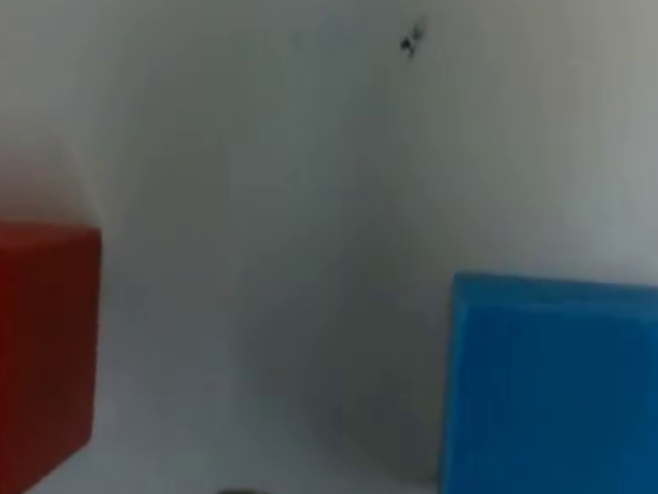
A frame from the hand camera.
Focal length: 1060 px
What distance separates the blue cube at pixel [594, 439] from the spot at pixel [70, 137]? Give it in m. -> 0.132
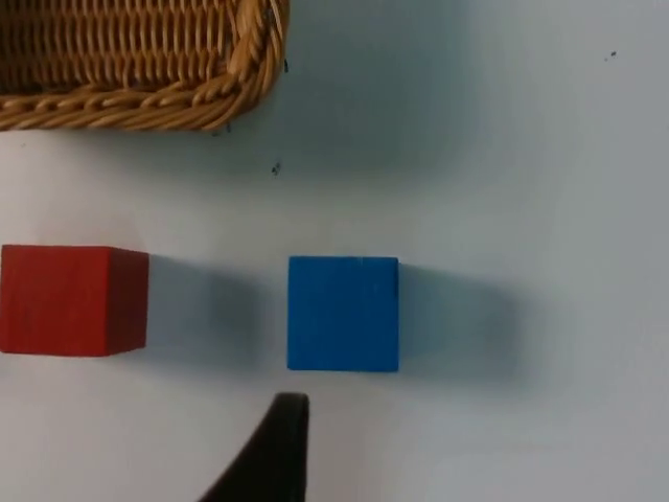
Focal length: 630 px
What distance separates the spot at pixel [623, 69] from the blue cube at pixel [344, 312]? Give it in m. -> 0.192
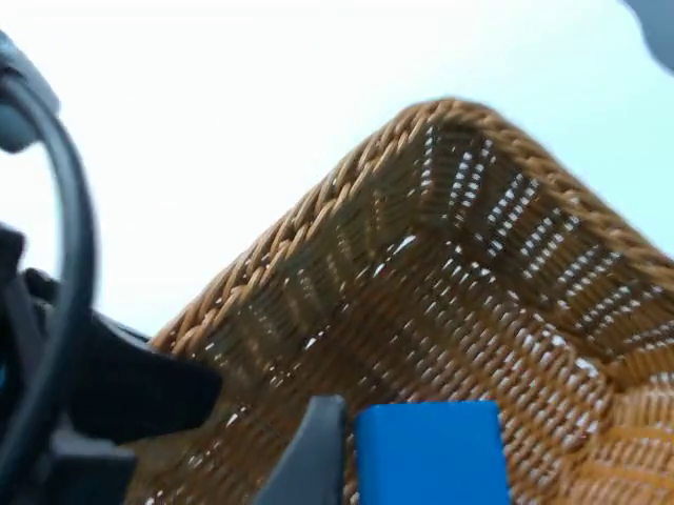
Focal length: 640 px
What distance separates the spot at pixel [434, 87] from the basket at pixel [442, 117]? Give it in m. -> 0.221
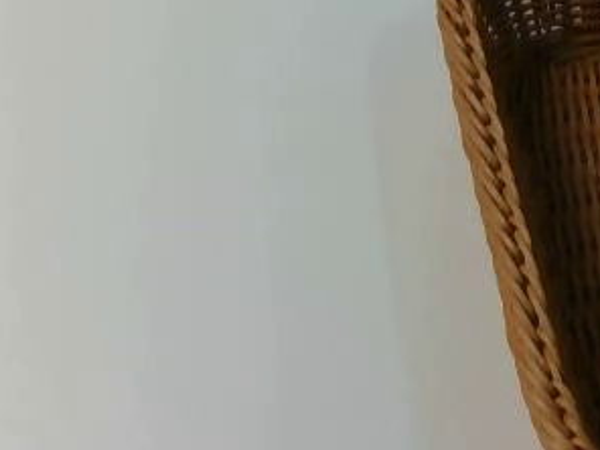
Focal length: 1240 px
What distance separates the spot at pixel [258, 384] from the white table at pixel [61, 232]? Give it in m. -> 0.123
